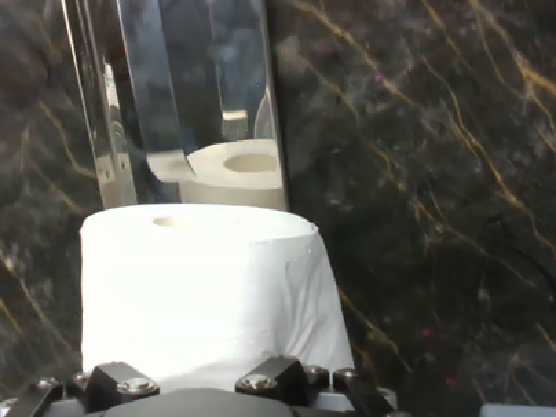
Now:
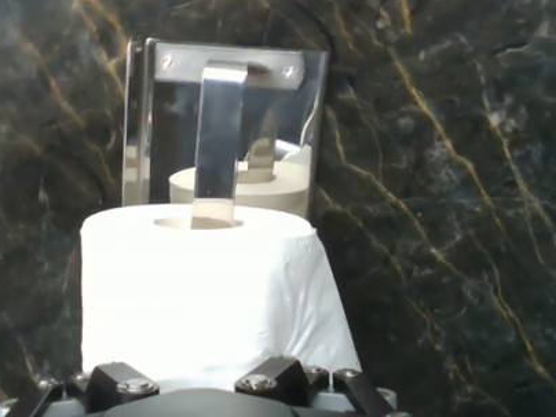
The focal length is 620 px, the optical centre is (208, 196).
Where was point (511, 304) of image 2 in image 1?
[473, 133]
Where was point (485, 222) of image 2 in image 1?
[437, 46]
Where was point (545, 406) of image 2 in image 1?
[521, 239]
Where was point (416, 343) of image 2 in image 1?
[378, 186]
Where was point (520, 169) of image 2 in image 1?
out of view
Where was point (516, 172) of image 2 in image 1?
out of view
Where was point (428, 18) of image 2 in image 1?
out of view
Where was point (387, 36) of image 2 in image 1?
out of view
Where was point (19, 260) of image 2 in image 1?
out of view
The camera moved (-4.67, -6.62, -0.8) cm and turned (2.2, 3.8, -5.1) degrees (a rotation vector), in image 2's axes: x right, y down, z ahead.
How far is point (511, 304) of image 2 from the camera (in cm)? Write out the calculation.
In image 1: (473, 133)
Lens distortion: small
With the camera's turn undone = (473, 133) rotated by (-2.2, -3.8, 5.1) degrees = (428, 180)
Disparity in y = 180 - 304 = -124 px
Pixels from centre = 180 - 196 = -16 px
Depth = (focal length × move down - pixels from centre × move ahead) / disparity = (620 × (-6.62) - (-16) × (-0.8)) / (-124) = (-4104.4 - 12.8) / (-124) = -4117.2 / (-124) = 33.2 cm
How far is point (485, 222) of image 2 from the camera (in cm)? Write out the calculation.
In image 1: (437, 46)
Lens distortion: small
With the camera's turn undone = (437, 46) rotated by (-2.2, -3.8, 5.1) degrees = (401, 92)
Disparity in y = 92 - 222 = -130 px
Pixels from centre = 92 - 196 = -104 px
Depth = (focal length × move down - pixels from centre × move ahead) / disparity = (620 × (-6.62) - (-104) × (-0.8)) / (-130) = (-4104.4 - 83.2) / (-130) = -4187.6 / (-130) = 32.2 cm
